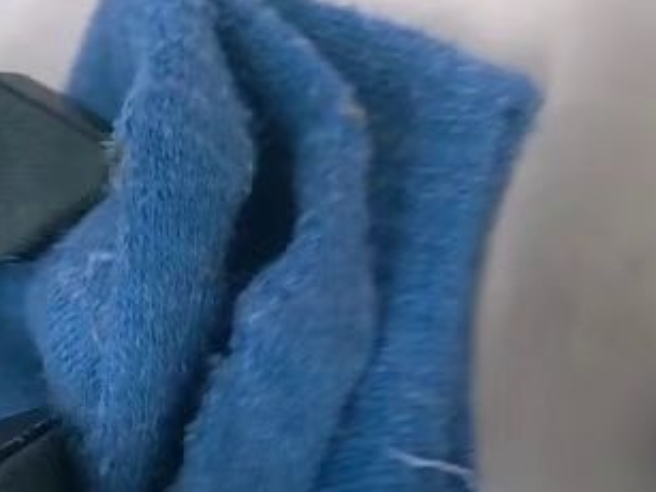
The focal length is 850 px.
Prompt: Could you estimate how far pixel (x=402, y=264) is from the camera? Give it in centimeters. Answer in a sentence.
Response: Measured from the camera, pixel (x=402, y=264) is 10.2 centimeters away.

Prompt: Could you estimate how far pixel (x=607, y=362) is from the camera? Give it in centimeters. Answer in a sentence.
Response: Measured from the camera, pixel (x=607, y=362) is 10.1 centimeters away.

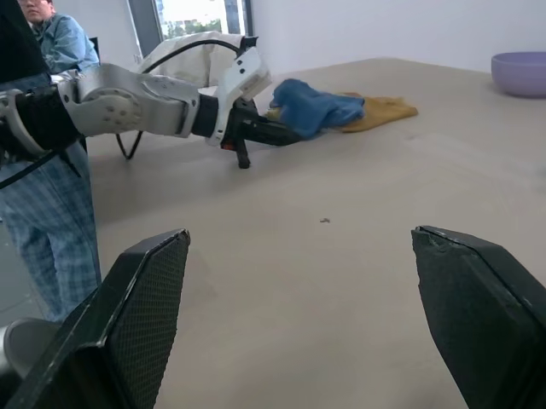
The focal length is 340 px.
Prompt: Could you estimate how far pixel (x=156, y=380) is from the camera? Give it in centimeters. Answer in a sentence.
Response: Measured from the camera, pixel (x=156, y=380) is 7.3 centimeters away.

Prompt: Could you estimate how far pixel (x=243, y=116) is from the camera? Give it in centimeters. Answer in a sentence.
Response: Measured from the camera, pixel (x=243, y=116) is 38.3 centimeters away.

